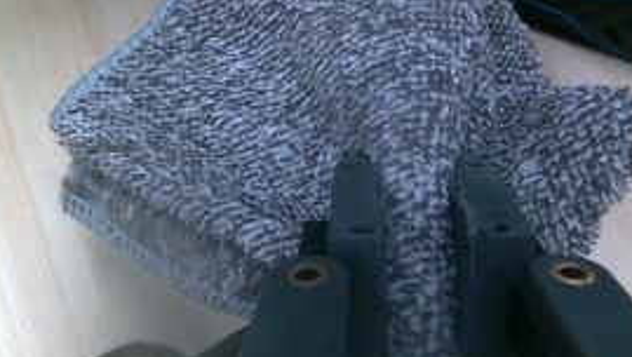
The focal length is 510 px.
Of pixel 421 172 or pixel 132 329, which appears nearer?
pixel 421 172

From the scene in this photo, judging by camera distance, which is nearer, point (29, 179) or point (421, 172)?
point (421, 172)

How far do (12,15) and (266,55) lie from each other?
0.121m

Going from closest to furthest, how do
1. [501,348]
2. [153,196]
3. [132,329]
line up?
[501,348] < [153,196] < [132,329]

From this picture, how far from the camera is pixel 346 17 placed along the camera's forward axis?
0.112 meters

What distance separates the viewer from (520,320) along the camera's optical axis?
0.228 feet

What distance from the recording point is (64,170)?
16.1 centimetres

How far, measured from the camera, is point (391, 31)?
10.6 cm

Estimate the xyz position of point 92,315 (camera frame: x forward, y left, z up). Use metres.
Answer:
(0.144, 0.060, -0.037)

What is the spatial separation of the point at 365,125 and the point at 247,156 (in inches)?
0.98

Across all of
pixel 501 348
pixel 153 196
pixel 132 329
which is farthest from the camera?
pixel 132 329

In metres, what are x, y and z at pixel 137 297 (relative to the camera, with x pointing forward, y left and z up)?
(0.146, 0.048, -0.032)

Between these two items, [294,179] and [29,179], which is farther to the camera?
[29,179]

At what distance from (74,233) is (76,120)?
0.064 metres

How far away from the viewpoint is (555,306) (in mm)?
60

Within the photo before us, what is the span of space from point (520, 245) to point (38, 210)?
139mm

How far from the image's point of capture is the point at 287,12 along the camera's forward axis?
11.7cm

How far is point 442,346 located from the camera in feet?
0.258

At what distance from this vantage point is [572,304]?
0.060m

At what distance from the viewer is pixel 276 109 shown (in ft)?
0.360

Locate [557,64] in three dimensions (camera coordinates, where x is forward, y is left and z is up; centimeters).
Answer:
(16.6, -8.2, 3.9)

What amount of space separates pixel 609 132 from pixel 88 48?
0.532 feet

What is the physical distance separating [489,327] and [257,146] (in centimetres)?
5.7
